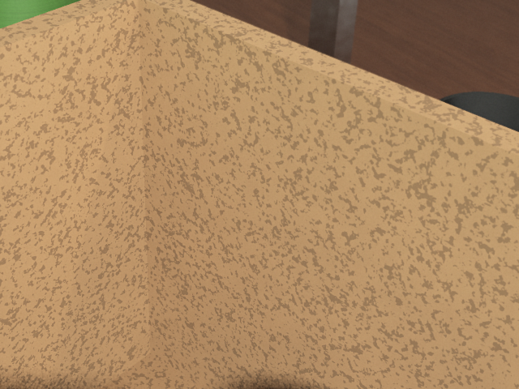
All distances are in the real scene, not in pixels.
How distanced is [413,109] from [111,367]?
0.825 ft

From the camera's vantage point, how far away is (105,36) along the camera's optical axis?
37.5cm

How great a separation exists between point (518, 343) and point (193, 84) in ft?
0.561

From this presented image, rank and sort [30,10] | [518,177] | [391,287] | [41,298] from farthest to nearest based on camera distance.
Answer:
[41,298] > [30,10] > [391,287] > [518,177]

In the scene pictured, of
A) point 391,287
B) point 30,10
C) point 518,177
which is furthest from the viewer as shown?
point 30,10

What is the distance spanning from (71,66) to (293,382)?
18.3 cm

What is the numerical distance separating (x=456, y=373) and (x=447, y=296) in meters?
0.036

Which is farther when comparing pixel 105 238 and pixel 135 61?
pixel 105 238

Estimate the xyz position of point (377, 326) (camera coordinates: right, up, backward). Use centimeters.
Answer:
(5.0, -5.5, -36.8)

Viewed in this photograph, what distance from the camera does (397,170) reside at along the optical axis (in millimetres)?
325

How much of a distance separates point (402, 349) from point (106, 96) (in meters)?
0.170

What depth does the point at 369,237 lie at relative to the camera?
0.349 m

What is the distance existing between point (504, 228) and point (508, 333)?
4.4 cm

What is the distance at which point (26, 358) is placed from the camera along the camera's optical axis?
0.422 meters

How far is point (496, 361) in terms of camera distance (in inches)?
13.09

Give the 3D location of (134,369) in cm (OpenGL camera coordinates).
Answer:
(-7.1, -9.9, -49.4)

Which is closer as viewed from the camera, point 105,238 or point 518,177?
point 518,177

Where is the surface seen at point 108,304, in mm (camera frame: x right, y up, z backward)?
(-79, -57, -455)

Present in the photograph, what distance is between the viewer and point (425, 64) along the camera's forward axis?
2317 mm

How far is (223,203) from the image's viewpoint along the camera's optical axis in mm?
402

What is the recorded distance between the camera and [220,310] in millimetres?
440

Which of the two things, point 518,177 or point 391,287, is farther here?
point 391,287

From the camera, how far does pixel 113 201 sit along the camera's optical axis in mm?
424
